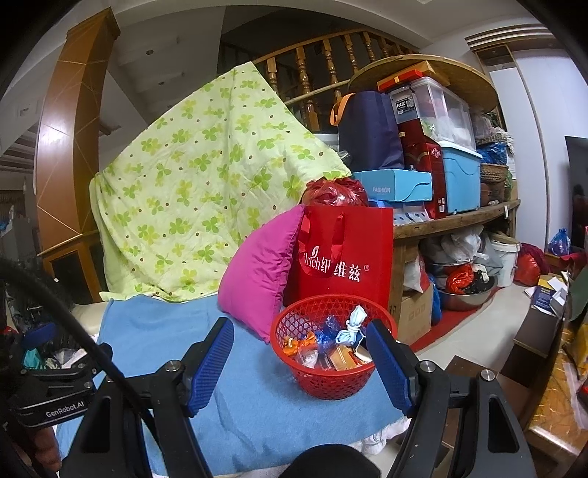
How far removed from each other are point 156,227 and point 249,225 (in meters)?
0.563

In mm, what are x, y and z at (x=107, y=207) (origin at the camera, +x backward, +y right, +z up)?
(-932, -1094, 301)

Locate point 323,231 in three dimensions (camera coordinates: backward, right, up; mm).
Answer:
(-569, 67, 70)

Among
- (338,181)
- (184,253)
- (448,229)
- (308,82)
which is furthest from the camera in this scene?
(308,82)

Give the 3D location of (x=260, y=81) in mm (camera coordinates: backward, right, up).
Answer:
(-1065, -234, 1102)

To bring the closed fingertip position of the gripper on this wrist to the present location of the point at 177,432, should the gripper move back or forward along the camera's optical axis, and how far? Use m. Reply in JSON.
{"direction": "back", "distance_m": 0.081}

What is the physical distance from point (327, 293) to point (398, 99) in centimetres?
100.6

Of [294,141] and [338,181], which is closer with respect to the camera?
[338,181]

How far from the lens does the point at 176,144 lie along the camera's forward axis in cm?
106.2

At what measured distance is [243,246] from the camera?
0.790 meters

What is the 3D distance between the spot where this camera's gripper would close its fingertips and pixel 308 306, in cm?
38.7

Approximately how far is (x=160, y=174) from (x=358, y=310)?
4.134 ft

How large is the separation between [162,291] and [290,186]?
785mm

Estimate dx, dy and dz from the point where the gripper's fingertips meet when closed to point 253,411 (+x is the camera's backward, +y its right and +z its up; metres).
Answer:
(-0.236, -0.088, -0.264)

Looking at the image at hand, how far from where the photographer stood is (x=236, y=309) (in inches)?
25.81

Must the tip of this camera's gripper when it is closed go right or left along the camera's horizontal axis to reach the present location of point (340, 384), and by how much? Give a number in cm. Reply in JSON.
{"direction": "right", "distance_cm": 7.3}

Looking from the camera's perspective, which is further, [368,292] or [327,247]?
[327,247]

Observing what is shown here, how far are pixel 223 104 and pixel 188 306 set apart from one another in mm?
1184

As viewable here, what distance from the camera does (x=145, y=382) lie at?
0.069 meters

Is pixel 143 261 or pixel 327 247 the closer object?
pixel 327 247

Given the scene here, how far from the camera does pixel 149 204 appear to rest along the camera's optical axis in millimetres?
1055

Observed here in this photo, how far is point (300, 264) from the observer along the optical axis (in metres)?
0.652

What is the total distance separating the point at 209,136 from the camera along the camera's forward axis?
1.115 metres

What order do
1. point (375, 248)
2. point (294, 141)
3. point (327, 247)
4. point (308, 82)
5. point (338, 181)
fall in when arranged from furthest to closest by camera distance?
point (308, 82), point (294, 141), point (338, 181), point (327, 247), point (375, 248)

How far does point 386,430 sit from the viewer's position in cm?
32.6

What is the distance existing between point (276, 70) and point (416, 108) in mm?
1046

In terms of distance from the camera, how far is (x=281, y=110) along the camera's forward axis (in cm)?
101.6
